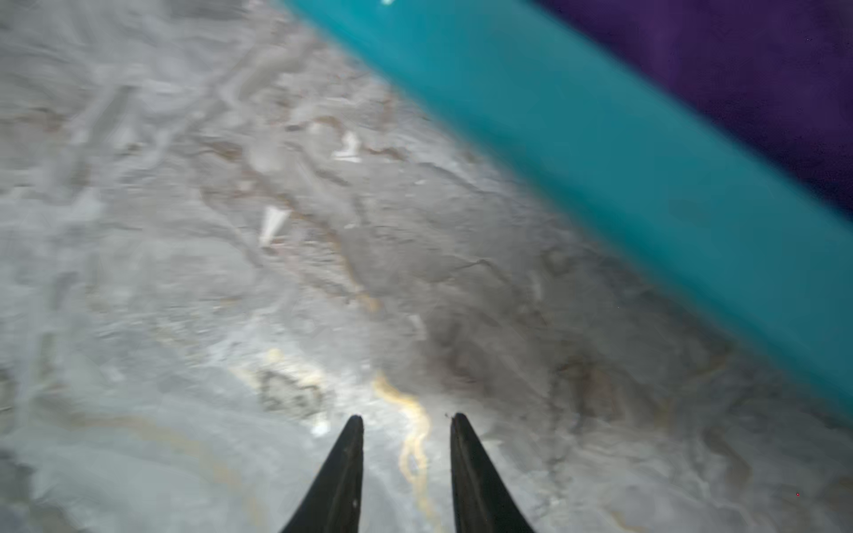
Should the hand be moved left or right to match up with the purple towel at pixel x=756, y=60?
right
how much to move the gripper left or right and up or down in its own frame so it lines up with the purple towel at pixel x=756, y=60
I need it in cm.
14 centimetres right and 10 centimetres up
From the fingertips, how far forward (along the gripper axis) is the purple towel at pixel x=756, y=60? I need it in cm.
~8 centimetres
